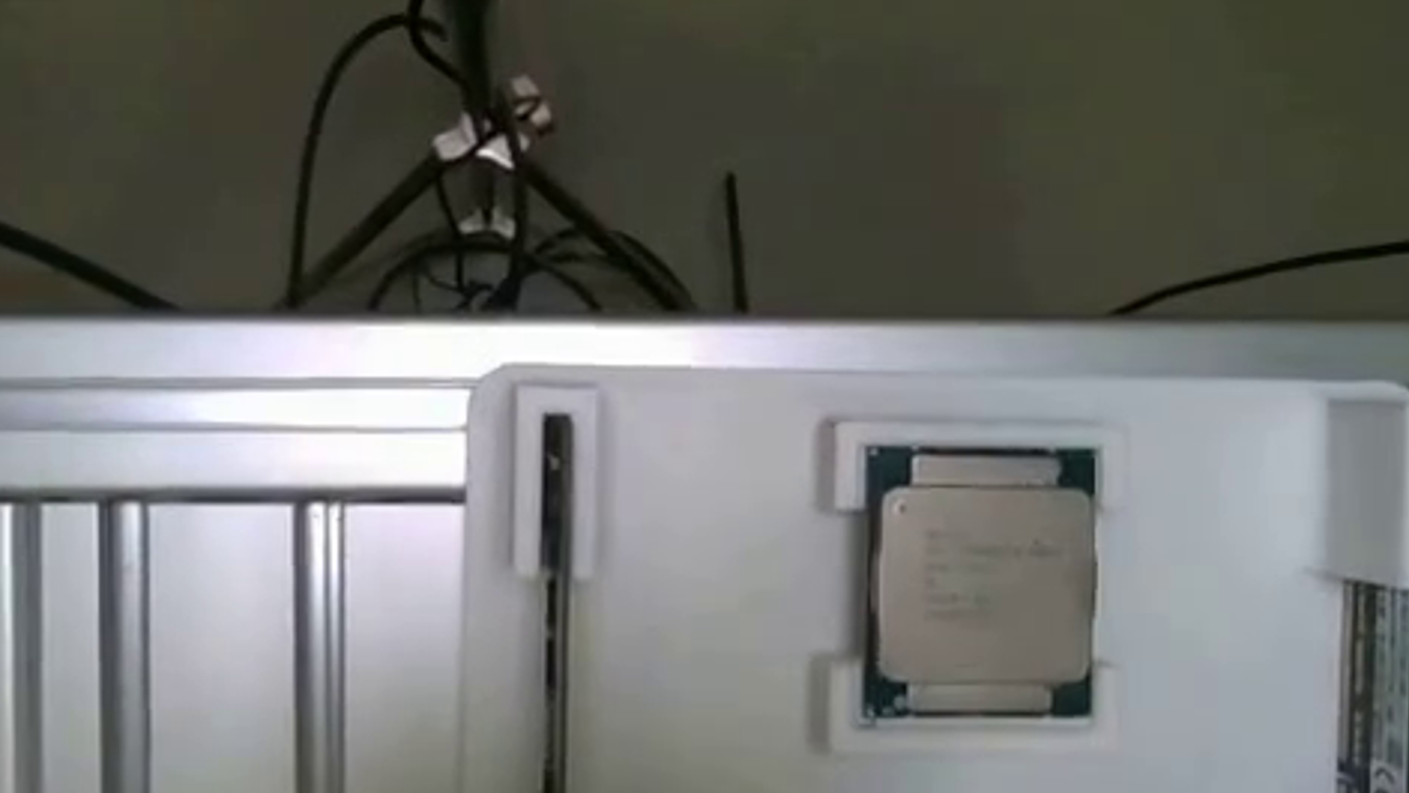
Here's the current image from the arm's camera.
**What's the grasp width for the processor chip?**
4.3 cm

